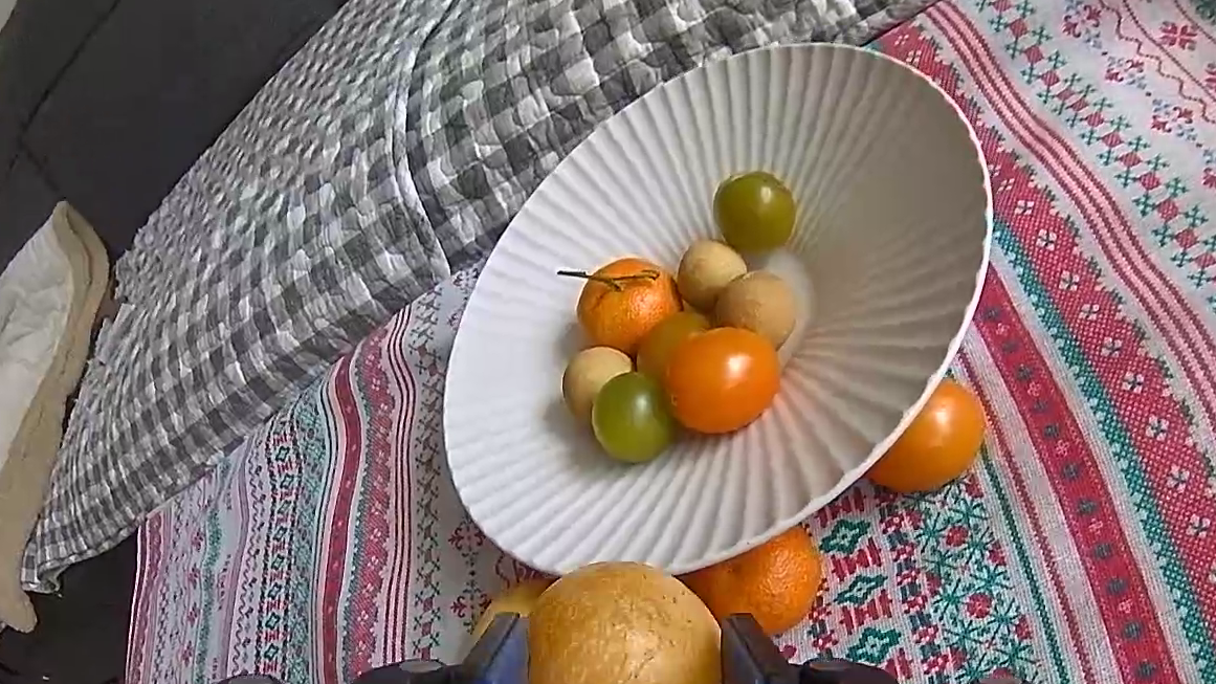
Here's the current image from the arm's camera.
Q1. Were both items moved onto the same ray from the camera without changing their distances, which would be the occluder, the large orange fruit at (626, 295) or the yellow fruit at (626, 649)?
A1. the yellow fruit

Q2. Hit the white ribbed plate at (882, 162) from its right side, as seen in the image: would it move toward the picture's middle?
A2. yes

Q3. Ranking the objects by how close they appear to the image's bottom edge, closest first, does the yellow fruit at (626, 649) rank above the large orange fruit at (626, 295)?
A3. yes

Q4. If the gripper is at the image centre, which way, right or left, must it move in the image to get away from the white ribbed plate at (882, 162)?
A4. left

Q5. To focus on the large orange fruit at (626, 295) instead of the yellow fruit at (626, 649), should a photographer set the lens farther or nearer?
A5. farther

